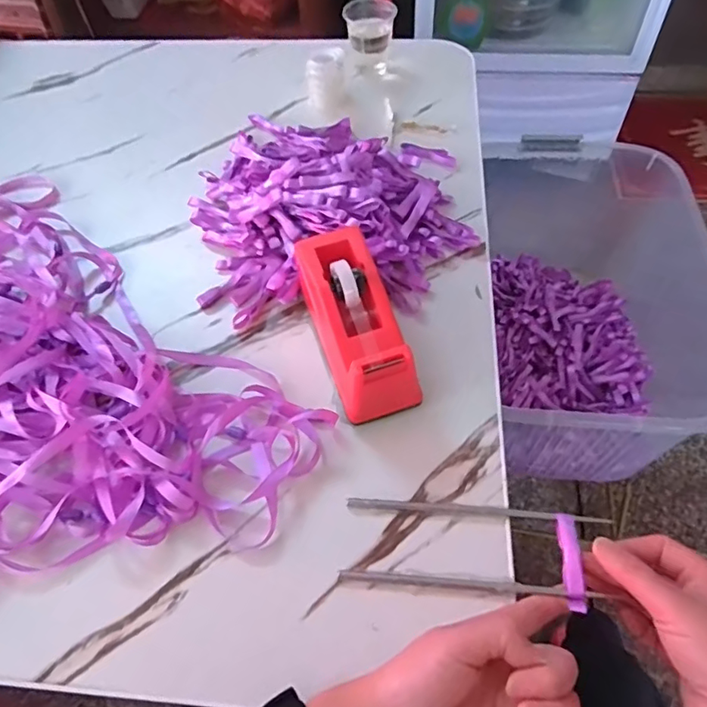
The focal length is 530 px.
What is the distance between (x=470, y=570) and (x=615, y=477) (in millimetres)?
450

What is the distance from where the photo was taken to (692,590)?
30.6 cm

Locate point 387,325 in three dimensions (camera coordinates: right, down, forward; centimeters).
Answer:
(2.6, -2.2, 41.0)

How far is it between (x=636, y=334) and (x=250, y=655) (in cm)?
75.3

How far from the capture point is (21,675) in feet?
1.093

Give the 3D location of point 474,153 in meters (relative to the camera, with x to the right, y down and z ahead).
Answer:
(0.138, -0.229, 0.605)

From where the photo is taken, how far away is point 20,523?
1.278 ft

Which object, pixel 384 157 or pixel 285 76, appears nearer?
pixel 384 157

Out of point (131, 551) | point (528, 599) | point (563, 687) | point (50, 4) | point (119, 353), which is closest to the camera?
point (563, 687)

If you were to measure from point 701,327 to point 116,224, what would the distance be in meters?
0.733

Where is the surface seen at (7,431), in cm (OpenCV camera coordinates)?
(-26.8, 6.1, 41.1)

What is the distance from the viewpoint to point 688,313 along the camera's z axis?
71.6 cm

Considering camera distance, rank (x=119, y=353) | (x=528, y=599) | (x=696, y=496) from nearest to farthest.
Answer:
(x=528, y=599) < (x=119, y=353) < (x=696, y=496)

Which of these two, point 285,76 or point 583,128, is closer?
point 285,76

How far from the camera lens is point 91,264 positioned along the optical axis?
1.773 ft

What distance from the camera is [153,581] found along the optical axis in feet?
1.176

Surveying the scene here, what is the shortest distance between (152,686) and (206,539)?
9.0cm

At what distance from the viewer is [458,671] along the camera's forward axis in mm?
277

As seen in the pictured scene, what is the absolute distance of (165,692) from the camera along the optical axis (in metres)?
0.323

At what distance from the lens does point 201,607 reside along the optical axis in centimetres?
35.0

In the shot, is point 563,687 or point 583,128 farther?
point 583,128

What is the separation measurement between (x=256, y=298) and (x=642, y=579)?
14.41 inches

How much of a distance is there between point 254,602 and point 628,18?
163.5 cm
